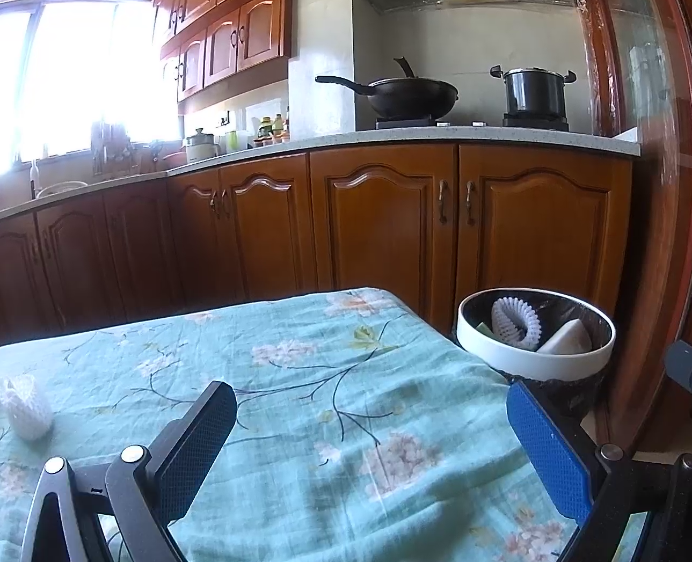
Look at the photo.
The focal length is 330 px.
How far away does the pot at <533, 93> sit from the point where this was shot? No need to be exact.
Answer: 77 cm
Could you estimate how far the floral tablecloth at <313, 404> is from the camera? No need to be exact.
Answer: 28 cm
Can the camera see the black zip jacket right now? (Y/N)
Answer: N
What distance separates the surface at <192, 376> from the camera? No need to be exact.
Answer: 32 cm
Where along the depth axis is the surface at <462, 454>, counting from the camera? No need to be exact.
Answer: 20 cm
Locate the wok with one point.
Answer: <409, 95>
